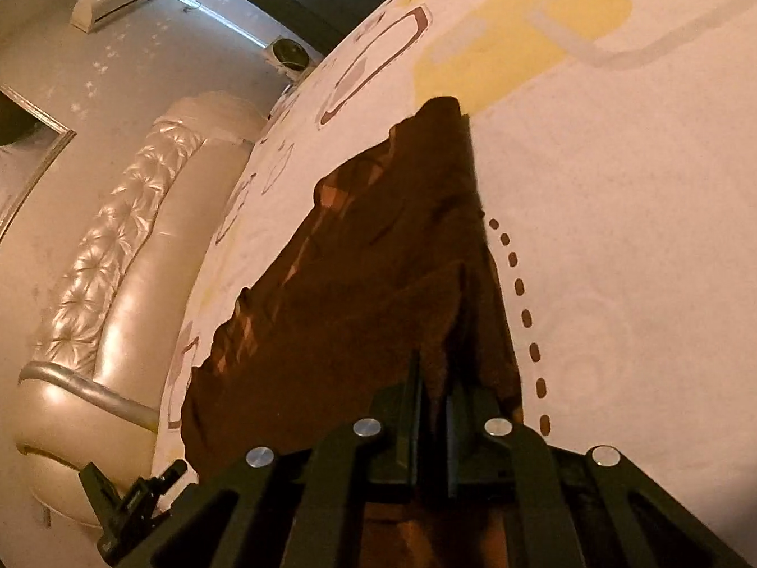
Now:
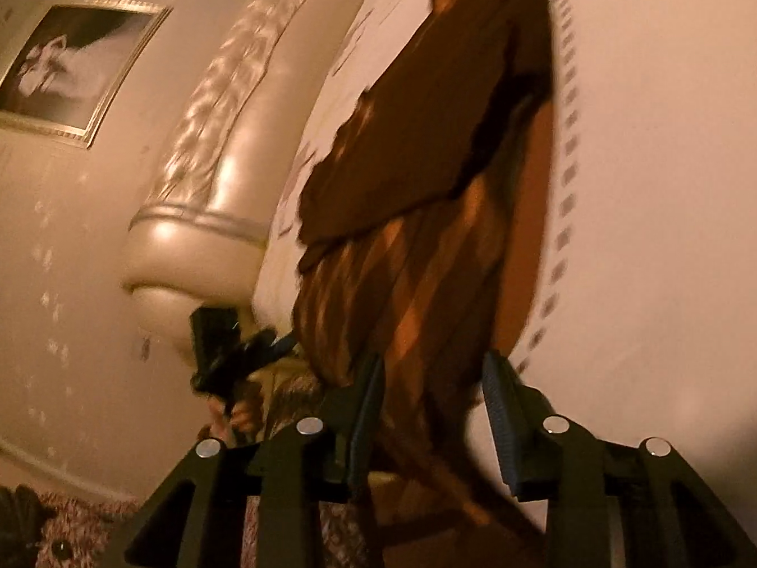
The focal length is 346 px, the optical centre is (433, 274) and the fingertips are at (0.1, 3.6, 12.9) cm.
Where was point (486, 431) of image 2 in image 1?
out of view
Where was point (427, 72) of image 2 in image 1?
[314, 304]
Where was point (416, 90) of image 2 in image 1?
[302, 327]
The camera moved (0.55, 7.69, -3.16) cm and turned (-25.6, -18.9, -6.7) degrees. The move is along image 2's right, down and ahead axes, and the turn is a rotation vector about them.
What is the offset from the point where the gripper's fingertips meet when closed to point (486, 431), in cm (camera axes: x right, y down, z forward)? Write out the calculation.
In image 1: out of view, so can't triangulate
Depth by eye ≈ 12.3 cm
Right of the camera ≈ 2.0 cm
Down from the camera ≈ 6.1 cm
Offset = (right, down, depth) − fingertips = (2.0, 6.1, 12.3) − (0.1, 3.6, 12.9) = (1.9, 2.5, -0.6) cm
Between the fingers? no
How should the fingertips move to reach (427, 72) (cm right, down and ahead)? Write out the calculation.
In image 1: (314, 304)
Lens distortion: too large to triangulate
Depth by eye ≈ 23.8 cm
Right of the camera ≈ -0.5 cm
Down from the camera ≈ -15.8 cm
Offset = (right, down, depth) − fingertips = (-0.5, -15.8, 23.8) − (0.1, 3.6, 12.9) = (-0.6, -19.4, 10.9) cm
Between the fingers? no
